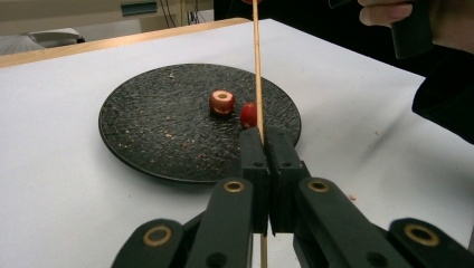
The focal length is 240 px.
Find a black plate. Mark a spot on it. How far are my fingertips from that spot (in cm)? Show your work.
Where the fingertips would meet: at (257, 150), depth ≈ 11.4 cm
Black plate: at (163, 134), depth ≈ 24.0 cm
Forward = object depth - fingertip depth = 24.0 - 11.4 = 12.6 cm
Right of the fingertips ≈ -8.2 cm
Down from the fingertips ≈ -0.7 cm
Total distance = sqrt(forward^2 + right^2 + down^2) = sqrt(12.6^2 + (-8.2)^2 + (-0.7)^2) = 15.0 cm
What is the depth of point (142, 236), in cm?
5.7
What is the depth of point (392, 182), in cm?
24.0
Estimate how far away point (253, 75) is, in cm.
33.5
